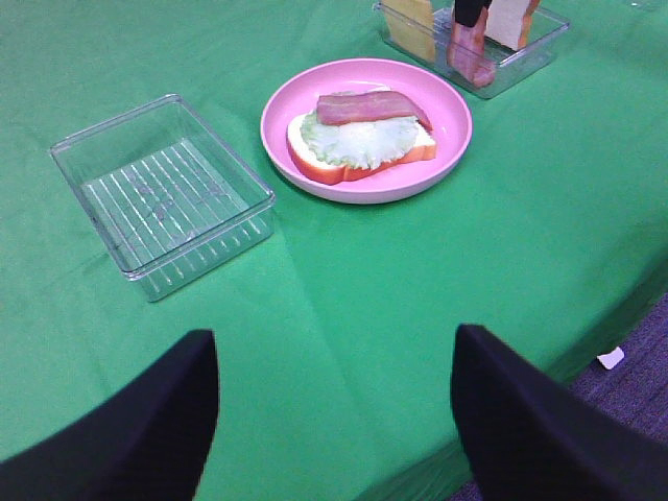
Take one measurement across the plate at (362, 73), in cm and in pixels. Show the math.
Real size: about 20.8 cm
Opposite edges: (261, 130), (472, 130)
Size in the image = 472 - 261 = 211 px
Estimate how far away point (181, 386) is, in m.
0.094
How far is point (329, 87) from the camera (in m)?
0.581
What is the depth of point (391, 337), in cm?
39.3
